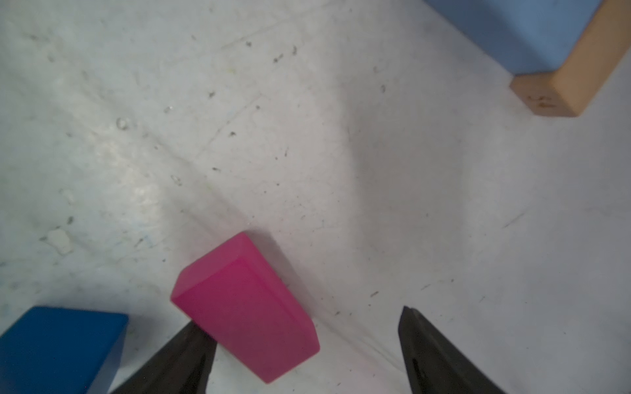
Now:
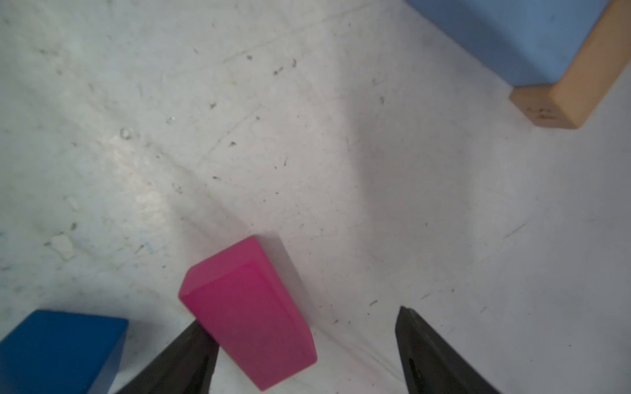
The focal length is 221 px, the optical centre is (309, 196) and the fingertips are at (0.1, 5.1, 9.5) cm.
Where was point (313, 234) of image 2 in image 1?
[314, 225]
